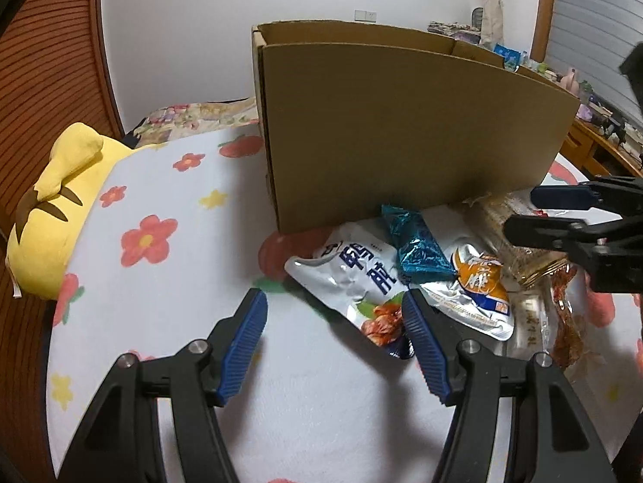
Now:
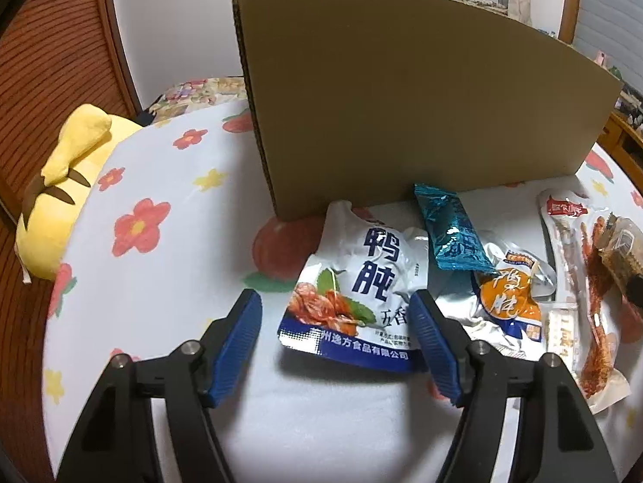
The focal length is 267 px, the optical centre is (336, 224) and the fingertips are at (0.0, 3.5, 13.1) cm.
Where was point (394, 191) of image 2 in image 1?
[373, 208]
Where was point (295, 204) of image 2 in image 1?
[295, 220]
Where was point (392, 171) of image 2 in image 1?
[376, 190]
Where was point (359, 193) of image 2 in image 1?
[346, 210]
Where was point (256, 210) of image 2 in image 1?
[258, 226]
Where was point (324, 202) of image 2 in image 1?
[320, 218]
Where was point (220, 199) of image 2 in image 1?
[224, 217]
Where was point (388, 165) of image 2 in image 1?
[370, 186]
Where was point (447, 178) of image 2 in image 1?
[418, 195]
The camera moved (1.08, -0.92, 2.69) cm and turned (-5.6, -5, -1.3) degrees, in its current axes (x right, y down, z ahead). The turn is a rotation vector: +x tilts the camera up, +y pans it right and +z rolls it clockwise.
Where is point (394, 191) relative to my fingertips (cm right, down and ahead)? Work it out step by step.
Same point in image 1: (373, 208)
Lens distortion: too large to triangulate
Estimated depth ≈ 15.5 cm
Right of the camera = (x - centre x) · depth / focal length = (394 - 336) · 15.5 / 267 = 3.4 cm
Down from the camera = (y - centre y) · depth / focal length = (191 - 224) · 15.5 / 267 = -1.9 cm
From the fingertips = (right, down, depth) - fingertips = (3.4, -1.9, 15.5) - (0.0, 3.5, 13.1) = (3.4, -5.4, 2.4) cm
Would closing now pinch that exact spot? no
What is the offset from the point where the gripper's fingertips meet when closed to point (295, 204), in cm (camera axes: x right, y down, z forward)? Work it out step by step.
Same point in image 1: (295, 220)
Lens distortion: small
With the camera's turn undone = (295, 220) rotated by (5.6, 5, 1.3) degrees = (319, 193)
Parallax in x = 319 - 295 = 24 px
Pixels from centre = 319 - 336 = -17 px
Depth = (focal length · move right - pixels from centre · move ahead) / parallax = (267 · 1.08 - (-17) · 2.69) / 24 = (288.36 - (-45.73)) / 24 = 334.09 / 24 = 13.9 cm
Right of the camera = (x - centre x) · depth / focal length = (295 - 336) · 13.9 / 267 = -2.1 cm
Down from the camera = (y - centre y) · depth / focal length = (204 - 224) · 13.9 / 267 = -1.0 cm
From the fingertips = (right, down, depth) - fingertips = (-2.1, -1.0, 13.9) - (0.0, 3.5, 13.1) = (-2.1, -4.5, 0.8) cm
Would closing now pinch that exact spot? no
